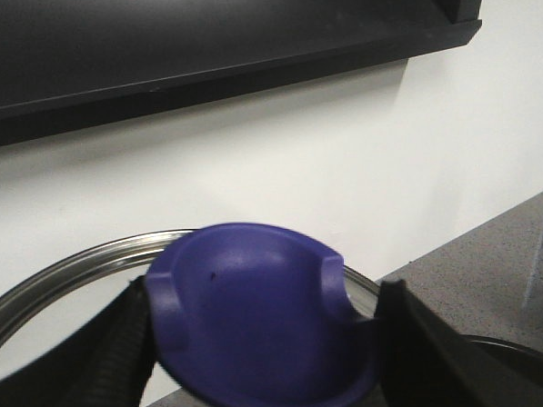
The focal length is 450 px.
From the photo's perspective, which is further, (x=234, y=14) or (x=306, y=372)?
(x=234, y=14)

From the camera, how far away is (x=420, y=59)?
19.14 inches

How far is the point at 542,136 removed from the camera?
0.711 metres

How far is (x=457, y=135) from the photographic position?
578mm

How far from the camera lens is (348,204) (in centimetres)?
50.9

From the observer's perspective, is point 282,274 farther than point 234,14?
No

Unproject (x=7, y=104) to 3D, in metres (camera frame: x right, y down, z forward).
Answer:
(-0.138, -0.052, 0.234)

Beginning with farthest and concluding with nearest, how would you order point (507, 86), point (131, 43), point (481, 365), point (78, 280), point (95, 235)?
point (507, 86) > point (95, 235) > point (131, 43) > point (78, 280) > point (481, 365)

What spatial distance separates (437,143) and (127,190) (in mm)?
388

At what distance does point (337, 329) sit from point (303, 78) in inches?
9.89

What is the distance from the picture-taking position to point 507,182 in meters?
0.702

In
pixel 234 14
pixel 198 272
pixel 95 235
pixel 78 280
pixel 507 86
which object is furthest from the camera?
pixel 507 86

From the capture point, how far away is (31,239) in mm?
324

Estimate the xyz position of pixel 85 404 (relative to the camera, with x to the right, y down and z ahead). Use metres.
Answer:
(-0.028, 0.030, 0.069)

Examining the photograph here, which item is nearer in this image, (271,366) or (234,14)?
(271,366)

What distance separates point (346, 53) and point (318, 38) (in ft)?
0.083

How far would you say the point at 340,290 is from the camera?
12.6 cm

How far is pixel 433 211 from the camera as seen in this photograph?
0.616 metres

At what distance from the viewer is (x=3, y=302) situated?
6.11 inches

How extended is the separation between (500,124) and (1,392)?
68.0 centimetres

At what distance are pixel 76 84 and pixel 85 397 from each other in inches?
8.72

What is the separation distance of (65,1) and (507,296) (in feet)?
1.838

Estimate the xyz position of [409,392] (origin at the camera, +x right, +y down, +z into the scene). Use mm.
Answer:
(28, 38, 92)
